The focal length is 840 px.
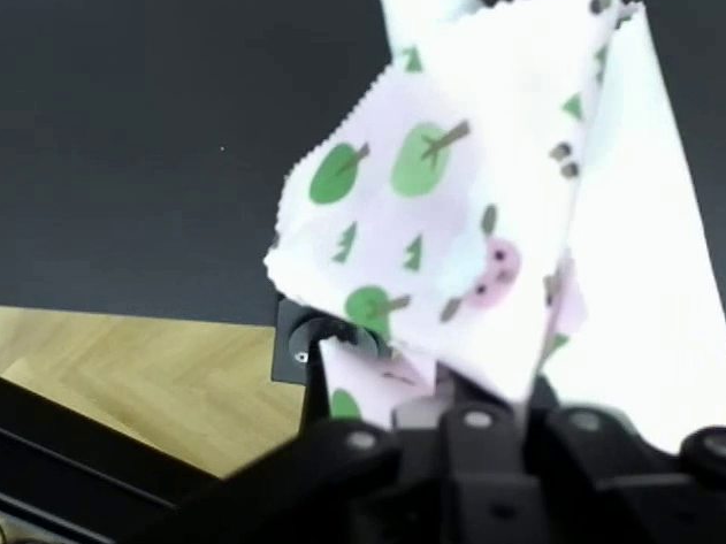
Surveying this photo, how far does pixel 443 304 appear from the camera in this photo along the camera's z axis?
0.152 metres

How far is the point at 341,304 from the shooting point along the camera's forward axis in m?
0.165

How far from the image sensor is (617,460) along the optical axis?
0.389 feet

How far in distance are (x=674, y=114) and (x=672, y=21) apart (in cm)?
5.1

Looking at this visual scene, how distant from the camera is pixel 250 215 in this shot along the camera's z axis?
1.606 ft

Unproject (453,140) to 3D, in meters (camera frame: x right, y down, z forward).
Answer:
(0.017, -0.024, 0.156)

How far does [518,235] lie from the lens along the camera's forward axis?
0.484 ft

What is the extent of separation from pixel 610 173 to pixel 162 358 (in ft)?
5.123

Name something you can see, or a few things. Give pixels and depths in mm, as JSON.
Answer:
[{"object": "cloth", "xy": [467, 183], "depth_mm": 153}]

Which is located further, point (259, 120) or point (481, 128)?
point (259, 120)

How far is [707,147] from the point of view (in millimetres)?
449

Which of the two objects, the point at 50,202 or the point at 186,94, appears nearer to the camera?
the point at 186,94

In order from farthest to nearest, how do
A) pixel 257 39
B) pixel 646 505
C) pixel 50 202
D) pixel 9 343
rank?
pixel 9 343
pixel 50 202
pixel 257 39
pixel 646 505

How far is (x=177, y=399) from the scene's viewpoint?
1.715 m

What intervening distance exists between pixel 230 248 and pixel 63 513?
191mm

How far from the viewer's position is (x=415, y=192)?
0.524 feet

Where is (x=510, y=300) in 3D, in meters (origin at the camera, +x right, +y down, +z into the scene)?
(0.025, 0.005, 0.146)

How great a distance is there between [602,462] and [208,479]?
321 mm
